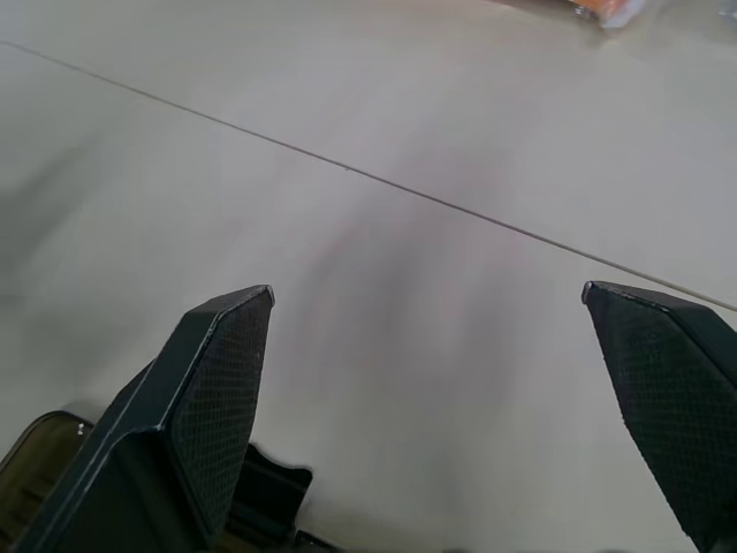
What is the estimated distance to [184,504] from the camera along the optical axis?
0.062 meters

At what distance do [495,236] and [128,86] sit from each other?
0.272 metres

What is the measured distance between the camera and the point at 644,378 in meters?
0.079

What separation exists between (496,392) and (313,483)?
0.077 m

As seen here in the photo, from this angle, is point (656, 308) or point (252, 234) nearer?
point (656, 308)

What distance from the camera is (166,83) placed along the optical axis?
0.313 meters

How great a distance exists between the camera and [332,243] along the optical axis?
0.232 meters

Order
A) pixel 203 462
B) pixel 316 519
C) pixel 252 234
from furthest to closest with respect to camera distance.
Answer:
pixel 252 234 > pixel 316 519 > pixel 203 462

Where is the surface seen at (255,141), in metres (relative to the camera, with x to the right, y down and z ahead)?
(-0.065, -0.082, 0.276)

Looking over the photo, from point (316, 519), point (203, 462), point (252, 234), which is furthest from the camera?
point (252, 234)

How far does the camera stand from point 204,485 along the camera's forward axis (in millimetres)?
65

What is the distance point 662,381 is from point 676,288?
0.157 m

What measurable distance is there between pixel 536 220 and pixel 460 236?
0.040 metres

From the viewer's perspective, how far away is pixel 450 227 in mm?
232

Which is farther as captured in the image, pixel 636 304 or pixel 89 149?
pixel 89 149

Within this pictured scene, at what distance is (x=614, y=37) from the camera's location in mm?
295

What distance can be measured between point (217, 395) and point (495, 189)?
20.6 cm

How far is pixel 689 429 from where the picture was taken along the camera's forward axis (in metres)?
0.068

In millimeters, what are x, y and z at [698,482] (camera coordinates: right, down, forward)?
(49, 30, 66)

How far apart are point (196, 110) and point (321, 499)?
24.8 centimetres

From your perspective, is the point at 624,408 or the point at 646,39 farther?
the point at 646,39

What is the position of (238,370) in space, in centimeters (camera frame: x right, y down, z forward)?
(-2.1, 1.6, 7.9)

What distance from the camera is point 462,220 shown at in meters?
0.233
